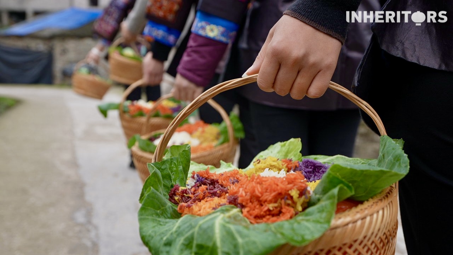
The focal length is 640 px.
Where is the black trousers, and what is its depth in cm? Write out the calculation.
Pixel: (306, 128)
Opposite edges: (252, 121), (356, 134)
Span in pixels = sqrt((356 - 252)**2 + (134 - 121)**2) = 105 px
Physical span ~ 26.7 cm
Depth = focal length * physical span / span in pixels = 640 * 26.7 / 105 = 162.7 cm
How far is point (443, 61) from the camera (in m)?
1.16
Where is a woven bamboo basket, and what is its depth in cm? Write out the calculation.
Pixel: (196, 157)
Opposite edges: (134, 162), (235, 138)
Span in pixels = sqrt((235 - 134)**2 + (162 - 138)**2) = 104 px
Physical span ~ 31.9 cm
Depth = focal length * physical span / span in pixels = 640 * 31.9 / 104 = 196.3 cm
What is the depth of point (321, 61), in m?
1.15
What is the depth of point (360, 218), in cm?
106.0
